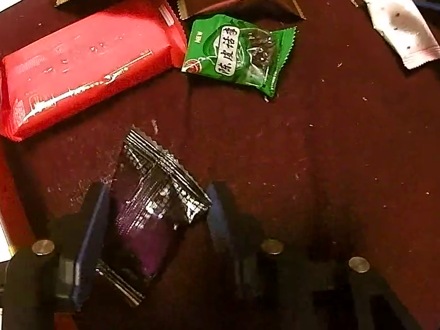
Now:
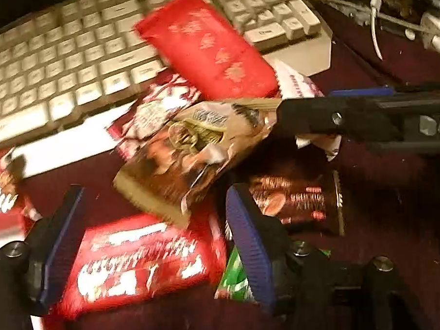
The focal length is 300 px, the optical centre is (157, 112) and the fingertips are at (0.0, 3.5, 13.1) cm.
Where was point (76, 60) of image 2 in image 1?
out of view
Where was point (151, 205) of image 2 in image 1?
out of view
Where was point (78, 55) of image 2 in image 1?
out of view
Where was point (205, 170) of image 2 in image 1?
out of view
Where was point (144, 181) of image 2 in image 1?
out of view
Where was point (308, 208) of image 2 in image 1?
out of view
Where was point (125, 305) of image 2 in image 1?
[79, 115]
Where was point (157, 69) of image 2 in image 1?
out of view
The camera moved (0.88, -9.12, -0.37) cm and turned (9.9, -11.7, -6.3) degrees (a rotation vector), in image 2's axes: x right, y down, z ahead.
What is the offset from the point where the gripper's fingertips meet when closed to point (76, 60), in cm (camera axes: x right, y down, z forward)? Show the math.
Same point in image 1: out of view, so can't triangulate
Estimated depth: about 24.5 cm
Right of the camera: about -6.8 cm
Down from the camera: about -4.5 cm
From the fingertips = (right, down, depth) - fingertips = (-6.8, -4.5, 24.5) - (0.0, 3.5, 13.1) = (-6.8, -8.0, 11.4) cm
Would closing now pinch that exact spot? no
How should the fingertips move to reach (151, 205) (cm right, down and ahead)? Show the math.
Same point in image 1: out of view, so can't triangulate
Estimated depth: about 15.6 cm
Right of the camera: about -0.4 cm
Down from the camera: about 5.0 cm
From the fingertips = (right, down, depth) - fingertips = (-0.4, 5.0, 15.6) - (0.0, 3.5, 13.1) = (-0.4, 1.5, 2.5) cm
Would closing now pinch that exact spot? no
